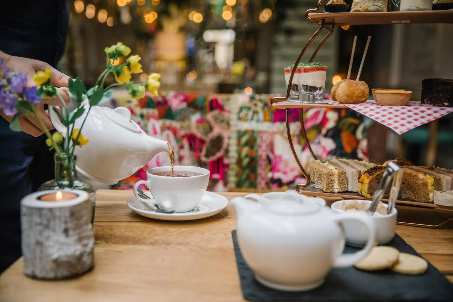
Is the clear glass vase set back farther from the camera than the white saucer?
no
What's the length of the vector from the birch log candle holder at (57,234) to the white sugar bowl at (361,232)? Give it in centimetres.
41.9 cm
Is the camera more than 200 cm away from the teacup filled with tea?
no
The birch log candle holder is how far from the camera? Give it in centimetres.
76.0 cm
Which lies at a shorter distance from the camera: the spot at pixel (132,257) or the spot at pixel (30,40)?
the spot at pixel (132,257)
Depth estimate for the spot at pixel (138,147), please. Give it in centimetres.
97.0 cm
